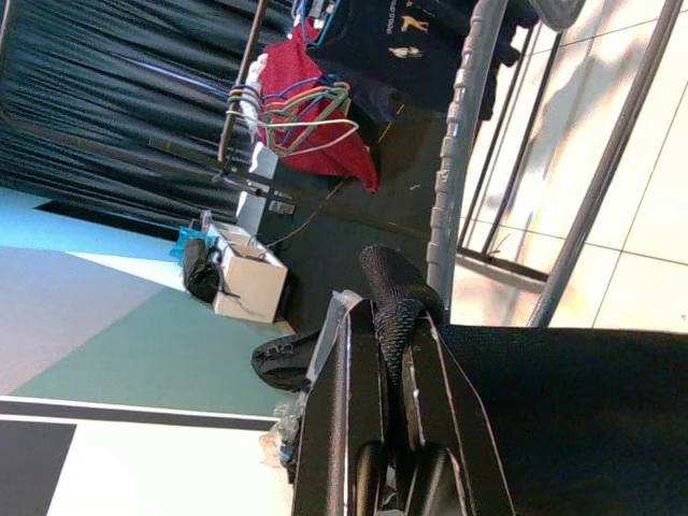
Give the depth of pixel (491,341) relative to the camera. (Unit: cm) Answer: 11.6 cm
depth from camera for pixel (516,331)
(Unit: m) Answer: 0.121 m
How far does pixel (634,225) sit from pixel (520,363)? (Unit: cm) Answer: 89.5 cm
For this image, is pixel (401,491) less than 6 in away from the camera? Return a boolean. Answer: True
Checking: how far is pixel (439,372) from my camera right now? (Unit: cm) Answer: 7.7 cm
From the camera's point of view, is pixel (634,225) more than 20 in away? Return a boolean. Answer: True
